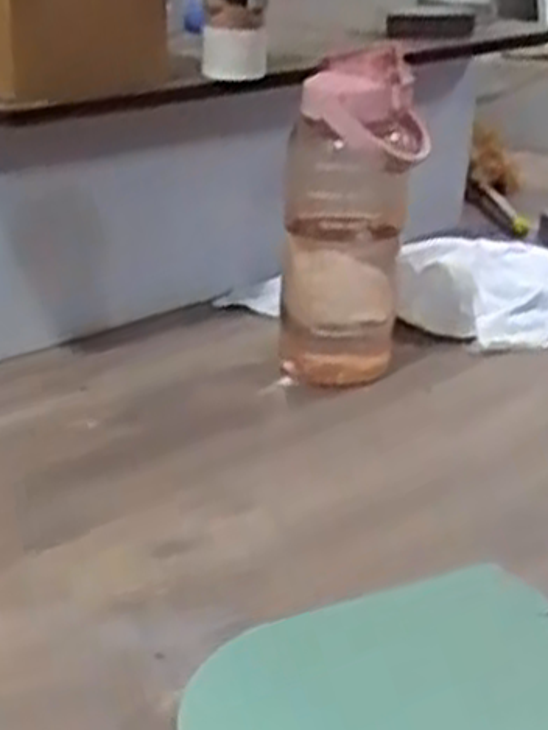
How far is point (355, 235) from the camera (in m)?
0.999
